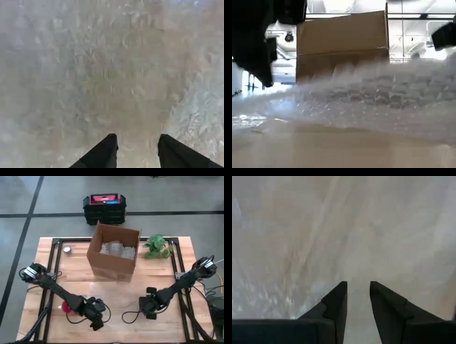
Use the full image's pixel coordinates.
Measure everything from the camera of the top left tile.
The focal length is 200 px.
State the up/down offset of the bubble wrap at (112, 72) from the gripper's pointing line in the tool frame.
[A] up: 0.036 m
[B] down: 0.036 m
[A] up: 0.036 m
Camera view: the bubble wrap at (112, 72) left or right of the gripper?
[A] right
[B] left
[B] left
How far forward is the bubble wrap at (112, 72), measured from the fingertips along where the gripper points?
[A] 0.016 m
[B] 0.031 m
[A] 0.016 m
